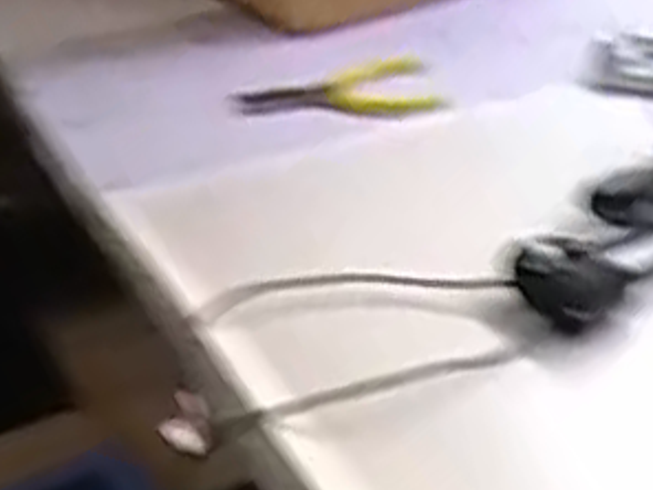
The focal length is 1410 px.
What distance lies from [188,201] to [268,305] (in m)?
0.176

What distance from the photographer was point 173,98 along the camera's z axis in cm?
84.4

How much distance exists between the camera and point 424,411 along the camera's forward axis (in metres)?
0.541

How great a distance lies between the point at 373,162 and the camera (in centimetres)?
77.8

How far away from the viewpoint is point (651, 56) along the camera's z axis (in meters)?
0.805

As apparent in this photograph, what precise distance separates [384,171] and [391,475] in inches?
10.59

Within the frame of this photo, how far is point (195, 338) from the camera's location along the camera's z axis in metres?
0.585

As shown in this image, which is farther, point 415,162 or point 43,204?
point 43,204

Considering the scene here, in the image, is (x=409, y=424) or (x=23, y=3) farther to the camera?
(x=23, y=3)

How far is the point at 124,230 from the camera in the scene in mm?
759

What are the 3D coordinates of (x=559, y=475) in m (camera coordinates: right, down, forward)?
(0.094, 0.093, 0.564)

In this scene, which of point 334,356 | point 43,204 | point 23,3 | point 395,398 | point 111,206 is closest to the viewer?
point 395,398

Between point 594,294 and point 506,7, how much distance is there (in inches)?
17.24

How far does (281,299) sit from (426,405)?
93 mm

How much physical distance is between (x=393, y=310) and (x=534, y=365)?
75 mm

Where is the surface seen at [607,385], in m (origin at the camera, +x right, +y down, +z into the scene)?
(0.113, 0.056, 0.563)

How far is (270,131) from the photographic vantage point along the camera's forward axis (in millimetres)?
805

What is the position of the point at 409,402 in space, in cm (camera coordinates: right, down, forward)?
(3.2, 6.1, 53.8)

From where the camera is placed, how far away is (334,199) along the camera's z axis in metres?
0.775

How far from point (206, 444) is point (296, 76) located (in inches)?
15.15

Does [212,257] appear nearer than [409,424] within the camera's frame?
No

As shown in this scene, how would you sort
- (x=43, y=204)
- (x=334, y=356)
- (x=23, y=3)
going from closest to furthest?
(x=334, y=356) → (x=23, y=3) → (x=43, y=204)

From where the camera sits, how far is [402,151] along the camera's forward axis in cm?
78.0
